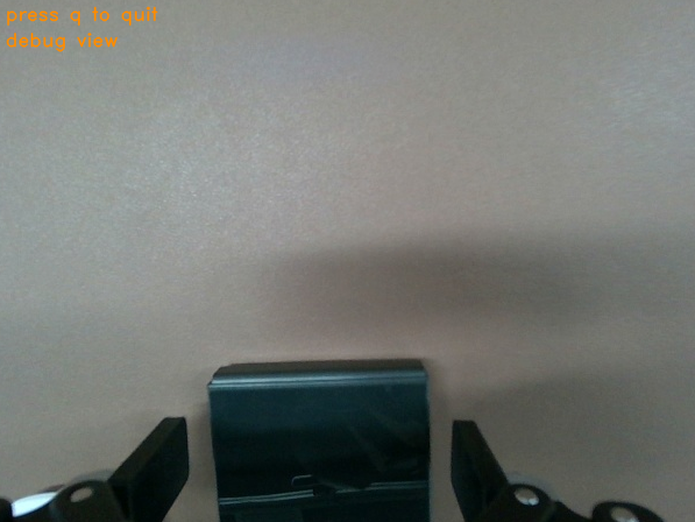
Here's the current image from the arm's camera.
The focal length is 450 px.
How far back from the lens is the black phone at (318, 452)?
5.8 in
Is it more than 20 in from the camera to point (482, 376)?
no
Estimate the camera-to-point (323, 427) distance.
5.7 in
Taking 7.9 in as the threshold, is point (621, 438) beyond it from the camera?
no
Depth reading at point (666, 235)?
6.0 in
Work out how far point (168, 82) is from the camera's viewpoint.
6.1 in
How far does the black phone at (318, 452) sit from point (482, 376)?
2.5 in
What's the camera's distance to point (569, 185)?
6.0 in
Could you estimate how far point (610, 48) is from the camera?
5.8 in
